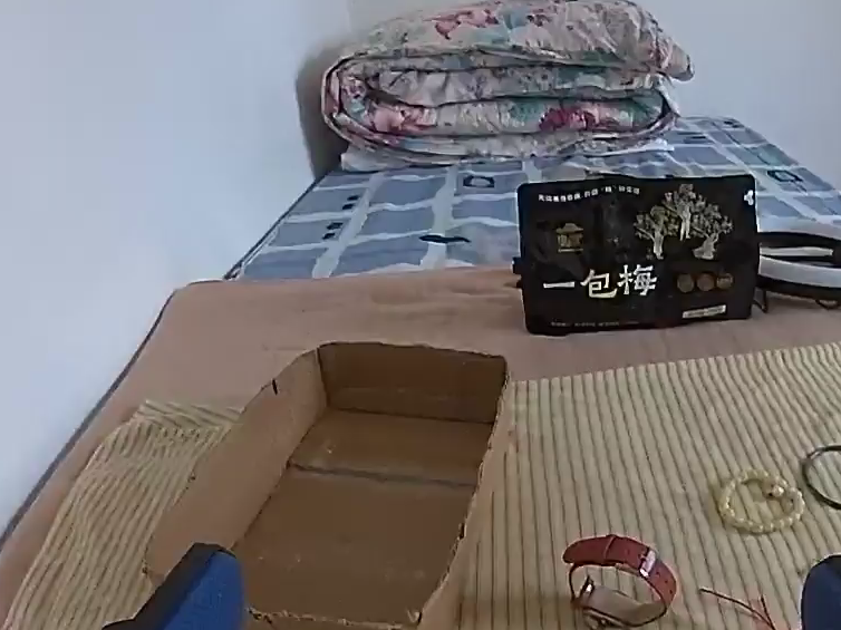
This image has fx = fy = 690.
1. Placing ten identical items end to end, which would make the shorter row: ten of the red watch or the black snack bag near column 608, row 249?
[A] the red watch
[B] the black snack bag
A
2. Would panning the wrist camera slightly right bring the red watch nearer the image centre?
[A] no
[B] yes
B
3. If this photo were rotated 180 degrees, would the red watch end up left of centre?
[A] no
[B] yes
B
4. If both were moved onto an empty tray, which would take up less of its surface, the red watch or the black snack bag near column 608, row 249?
[A] the red watch
[B] the black snack bag
A
